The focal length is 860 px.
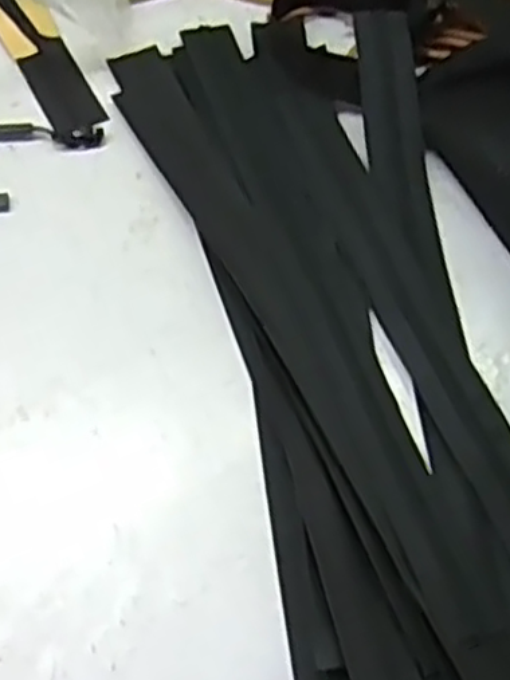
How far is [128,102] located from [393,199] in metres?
0.15

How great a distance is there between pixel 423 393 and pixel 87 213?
0.617 ft

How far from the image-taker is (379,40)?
1.570ft

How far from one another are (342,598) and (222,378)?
114 millimetres

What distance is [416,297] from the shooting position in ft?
1.43

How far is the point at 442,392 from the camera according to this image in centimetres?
41.3

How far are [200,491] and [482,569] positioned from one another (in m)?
0.12

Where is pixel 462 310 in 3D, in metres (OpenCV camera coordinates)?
(0.101, -0.014, 0.439)

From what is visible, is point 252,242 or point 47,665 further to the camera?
point 252,242

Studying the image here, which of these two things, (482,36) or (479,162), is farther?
(482,36)

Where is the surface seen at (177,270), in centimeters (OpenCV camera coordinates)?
(-3.9, -3.4, 42.9)

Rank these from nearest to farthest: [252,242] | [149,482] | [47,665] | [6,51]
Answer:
[47,665] → [149,482] → [252,242] → [6,51]

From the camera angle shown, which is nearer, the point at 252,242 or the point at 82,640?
the point at 82,640

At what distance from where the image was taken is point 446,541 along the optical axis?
37.6 cm

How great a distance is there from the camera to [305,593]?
355 mm

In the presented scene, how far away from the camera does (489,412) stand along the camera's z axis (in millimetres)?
412

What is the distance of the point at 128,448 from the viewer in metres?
0.38

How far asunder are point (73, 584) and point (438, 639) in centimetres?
15.0

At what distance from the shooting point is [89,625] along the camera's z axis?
1.130ft

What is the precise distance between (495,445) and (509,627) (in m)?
0.08

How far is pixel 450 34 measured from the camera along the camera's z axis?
508 mm

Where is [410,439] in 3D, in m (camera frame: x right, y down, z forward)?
(0.070, 0.046, 0.402)

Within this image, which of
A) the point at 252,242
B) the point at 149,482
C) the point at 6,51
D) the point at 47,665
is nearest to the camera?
the point at 47,665
